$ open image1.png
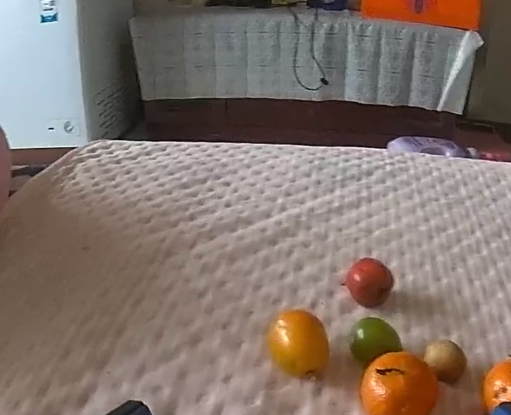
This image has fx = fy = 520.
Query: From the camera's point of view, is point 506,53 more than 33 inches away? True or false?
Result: True
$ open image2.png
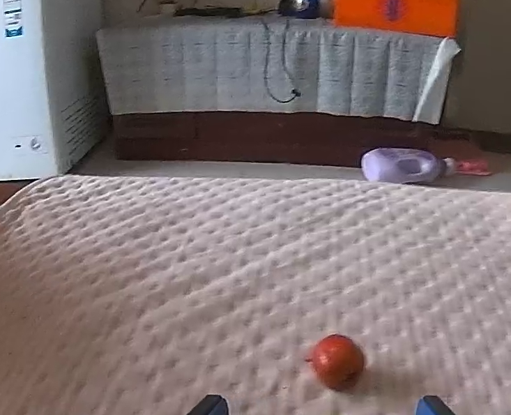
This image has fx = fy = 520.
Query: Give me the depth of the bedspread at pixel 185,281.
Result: About 15 inches
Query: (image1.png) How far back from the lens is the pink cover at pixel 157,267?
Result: About 15 inches
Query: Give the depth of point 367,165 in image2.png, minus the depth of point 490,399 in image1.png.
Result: 60 inches
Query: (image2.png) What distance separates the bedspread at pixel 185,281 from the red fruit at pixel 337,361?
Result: About 6 inches
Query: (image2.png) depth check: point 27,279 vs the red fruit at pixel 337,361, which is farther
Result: Point 27,279
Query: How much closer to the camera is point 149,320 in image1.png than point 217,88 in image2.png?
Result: 58 inches
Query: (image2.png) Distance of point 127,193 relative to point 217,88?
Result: About 52 inches
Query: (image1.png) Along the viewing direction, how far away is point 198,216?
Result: About 18 inches
